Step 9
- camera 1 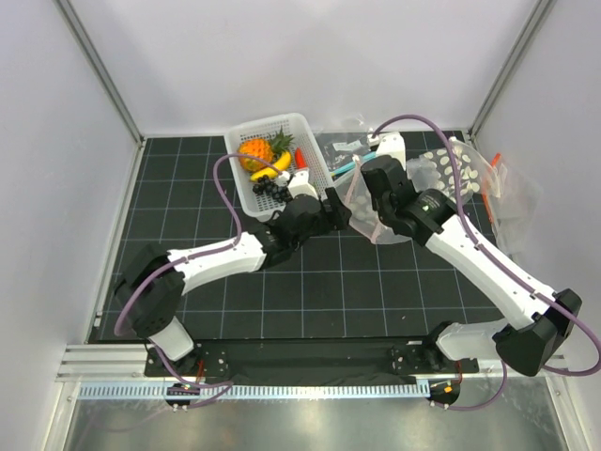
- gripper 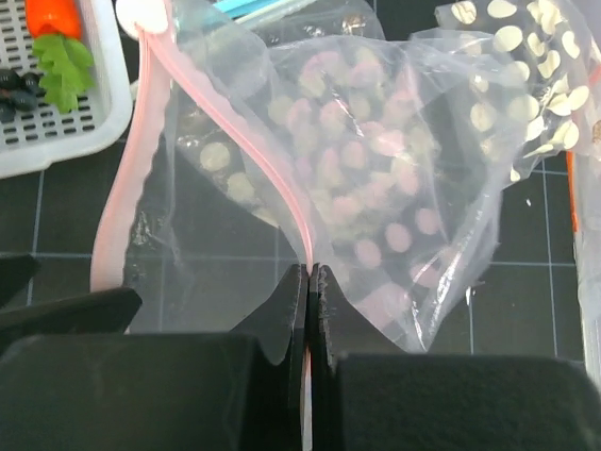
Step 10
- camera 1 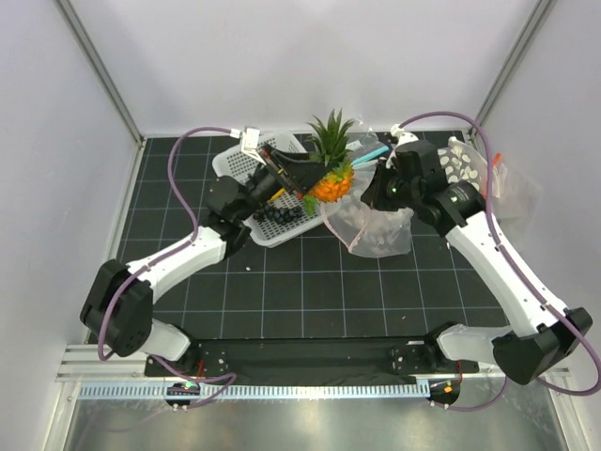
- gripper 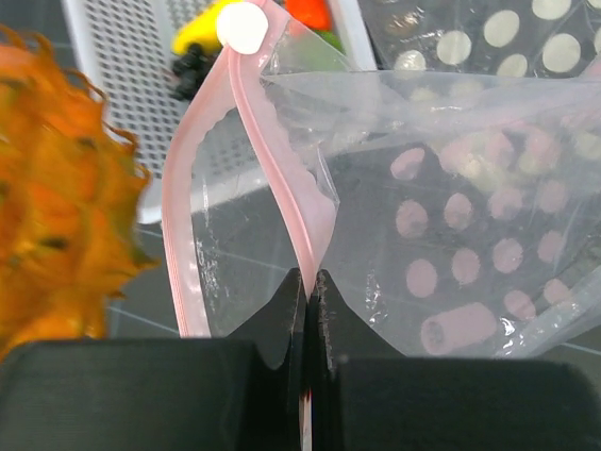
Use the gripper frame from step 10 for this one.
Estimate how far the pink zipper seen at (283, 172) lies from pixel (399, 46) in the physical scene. It comes to 25.2cm.
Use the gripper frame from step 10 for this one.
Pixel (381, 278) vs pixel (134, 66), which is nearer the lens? Looks like pixel (381, 278).
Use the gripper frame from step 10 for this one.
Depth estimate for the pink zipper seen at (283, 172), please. About 14.0cm.
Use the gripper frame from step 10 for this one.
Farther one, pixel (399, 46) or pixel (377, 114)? The more distant is pixel (399, 46).
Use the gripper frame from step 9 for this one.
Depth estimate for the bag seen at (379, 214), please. 38.4cm, roughly.
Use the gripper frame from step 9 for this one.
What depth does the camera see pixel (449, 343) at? 42.4cm or so.
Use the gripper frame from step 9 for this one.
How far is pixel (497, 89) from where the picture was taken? 39.9cm or so.
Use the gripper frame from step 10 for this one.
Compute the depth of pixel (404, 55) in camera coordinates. I'd estimate 33.7cm.
